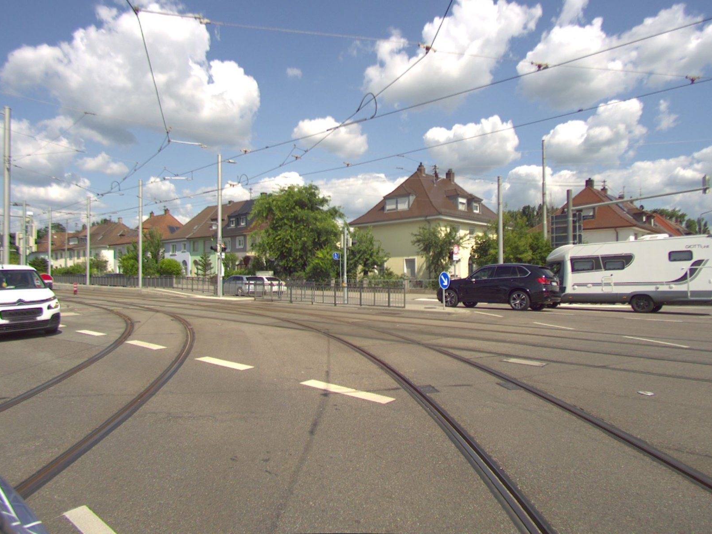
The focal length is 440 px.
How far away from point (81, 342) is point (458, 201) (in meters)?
35.6

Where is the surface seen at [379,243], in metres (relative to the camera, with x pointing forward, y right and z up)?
(37.01, 1.96, 1.92)

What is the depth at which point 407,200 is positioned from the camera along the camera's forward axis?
3934cm

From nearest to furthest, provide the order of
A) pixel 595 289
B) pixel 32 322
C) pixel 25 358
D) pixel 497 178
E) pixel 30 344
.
pixel 25 358 < pixel 30 344 < pixel 32 322 < pixel 595 289 < pixel 497 178

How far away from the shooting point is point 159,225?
7119 cm

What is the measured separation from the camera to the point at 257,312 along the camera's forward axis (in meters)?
16.8

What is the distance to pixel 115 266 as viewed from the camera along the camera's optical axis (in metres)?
74.6

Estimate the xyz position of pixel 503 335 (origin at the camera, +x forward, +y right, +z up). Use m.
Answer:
(10.20, 3.35, -1.52)

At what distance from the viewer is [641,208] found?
60.7 metres

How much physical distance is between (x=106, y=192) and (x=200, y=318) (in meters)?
13.3

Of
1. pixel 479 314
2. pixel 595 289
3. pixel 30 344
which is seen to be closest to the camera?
pixel 30 344

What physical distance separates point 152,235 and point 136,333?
195 ft

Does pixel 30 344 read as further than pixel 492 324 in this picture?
No

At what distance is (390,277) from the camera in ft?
115

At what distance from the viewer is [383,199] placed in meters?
41.0

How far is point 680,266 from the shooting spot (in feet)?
54.1

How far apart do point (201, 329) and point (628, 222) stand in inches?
1722

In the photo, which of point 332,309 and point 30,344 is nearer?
point 30,344

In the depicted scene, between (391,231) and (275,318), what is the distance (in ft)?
88.1

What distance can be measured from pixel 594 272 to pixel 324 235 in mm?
25287

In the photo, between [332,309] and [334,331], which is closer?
[334,331]

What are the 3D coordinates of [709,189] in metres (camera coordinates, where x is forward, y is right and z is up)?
(21.73, 17.04, 3.63)

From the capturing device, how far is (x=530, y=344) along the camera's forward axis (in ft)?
29.2
